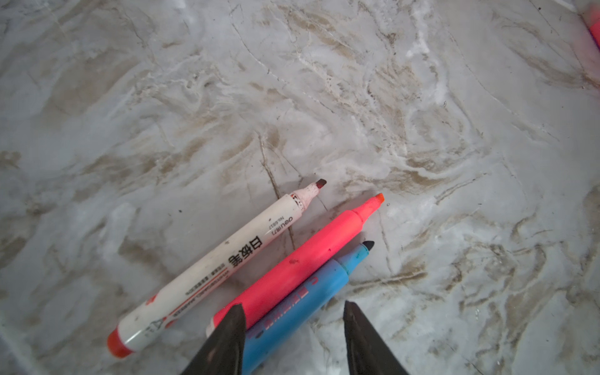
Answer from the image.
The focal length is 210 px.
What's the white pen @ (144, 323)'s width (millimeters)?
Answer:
15 mm
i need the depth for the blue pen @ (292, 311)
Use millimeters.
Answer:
108 mm
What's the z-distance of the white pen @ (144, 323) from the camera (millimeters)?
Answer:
96 mm
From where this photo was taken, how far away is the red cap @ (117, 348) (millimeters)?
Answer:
94 mm
